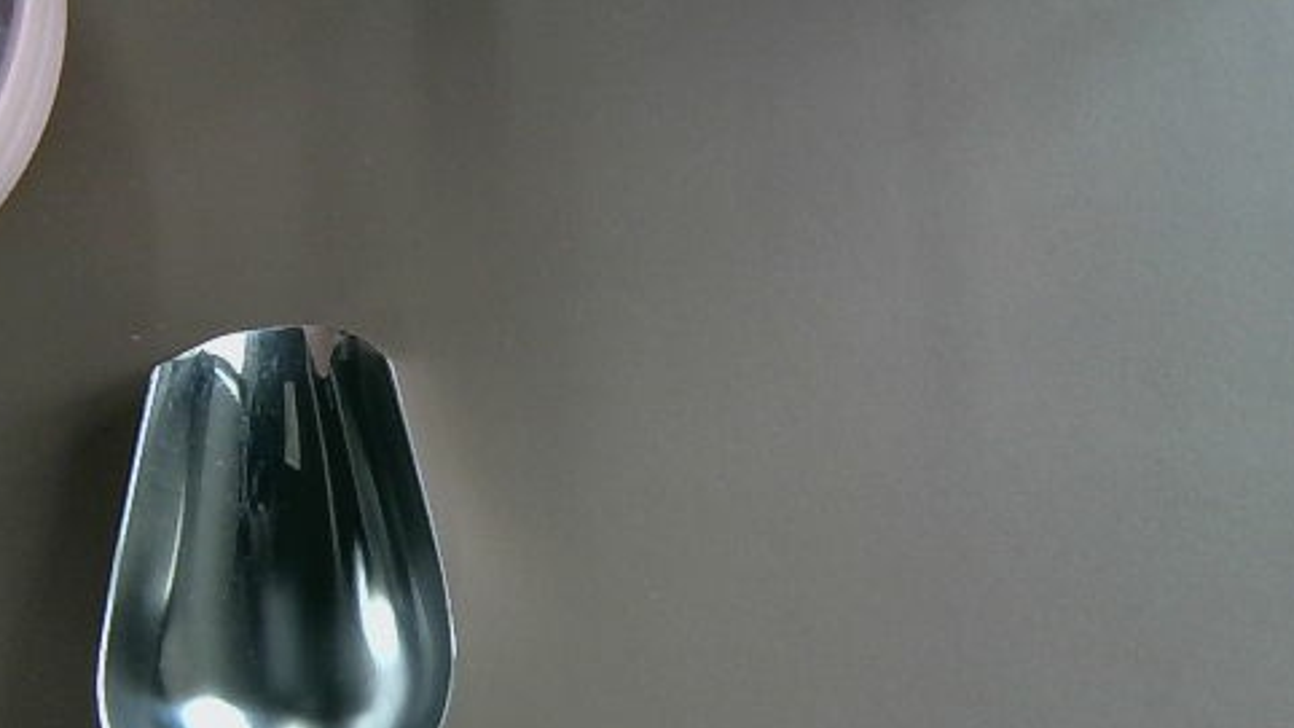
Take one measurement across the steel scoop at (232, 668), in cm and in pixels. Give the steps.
Real size ~ 10.0 cm
Endpoints: (98, 648), (451, 702)
Size in pixels = sqrt((451 - 98)**2 + (702 - 648)**2) = 357 px
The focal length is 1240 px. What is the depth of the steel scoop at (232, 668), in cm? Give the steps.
Distance from the camera = focal length * real size / size in pixels = 1240 * 10.0 / 357 = 34.7 cm
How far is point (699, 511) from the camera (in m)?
0.387
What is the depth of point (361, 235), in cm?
38.5
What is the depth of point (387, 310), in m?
0.385
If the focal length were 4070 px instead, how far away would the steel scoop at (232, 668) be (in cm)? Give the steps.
Distance from the camera = focal length * real size / size in pixels = 4070 * 10.0 / 357 = 114.0 cm
